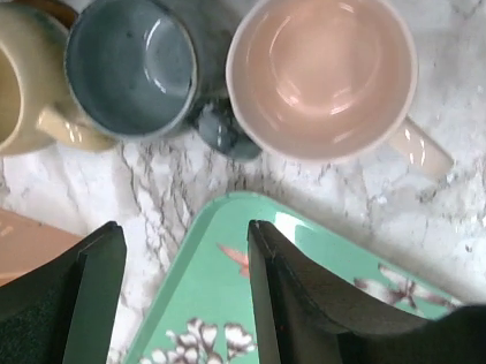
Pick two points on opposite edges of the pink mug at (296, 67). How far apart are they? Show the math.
True size ≈ 8.6 cm
Opposite edges: (227, 59), (416, 83)
Apparent size = √((416 - 227)² + (83 - 59)²) = 191 px
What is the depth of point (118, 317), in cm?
42.6
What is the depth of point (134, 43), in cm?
31.2
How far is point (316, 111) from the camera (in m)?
0.299
